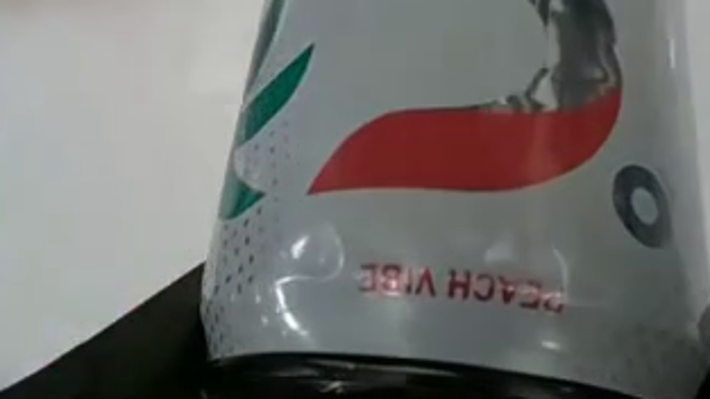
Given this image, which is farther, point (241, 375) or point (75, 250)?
point (75, 250)

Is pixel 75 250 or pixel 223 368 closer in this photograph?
pixel 223 368

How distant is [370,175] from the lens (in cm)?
6.7

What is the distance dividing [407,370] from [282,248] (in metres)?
0.016

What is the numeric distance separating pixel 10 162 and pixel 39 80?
0.129 feet

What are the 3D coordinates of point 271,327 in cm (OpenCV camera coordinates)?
(-0.8, 1.2, 6.8)

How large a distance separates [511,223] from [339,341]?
18 millimetres

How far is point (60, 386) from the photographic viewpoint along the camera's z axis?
0.219 ft

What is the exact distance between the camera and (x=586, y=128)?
6.8 cm

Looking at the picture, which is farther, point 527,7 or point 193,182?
point 193,182

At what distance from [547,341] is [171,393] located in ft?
0.118

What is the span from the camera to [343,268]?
6.5cm

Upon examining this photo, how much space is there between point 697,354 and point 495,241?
23 millimetres

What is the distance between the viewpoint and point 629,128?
70mm

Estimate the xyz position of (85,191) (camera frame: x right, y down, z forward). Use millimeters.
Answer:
(-113, -3, 305)

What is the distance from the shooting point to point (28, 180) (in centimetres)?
31.0

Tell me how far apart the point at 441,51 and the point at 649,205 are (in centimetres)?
2.4

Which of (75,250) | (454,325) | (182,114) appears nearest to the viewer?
(454,325)

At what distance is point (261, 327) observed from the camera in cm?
6.8

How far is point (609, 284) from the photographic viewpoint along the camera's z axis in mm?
65

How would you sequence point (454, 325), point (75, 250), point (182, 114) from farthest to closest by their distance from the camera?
point (75, 250) > point (182, 114) > point (454, 325)

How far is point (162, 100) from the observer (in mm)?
288

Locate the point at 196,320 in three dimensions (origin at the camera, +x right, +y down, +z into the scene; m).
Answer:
(-0.018, 0.013, 0.082)
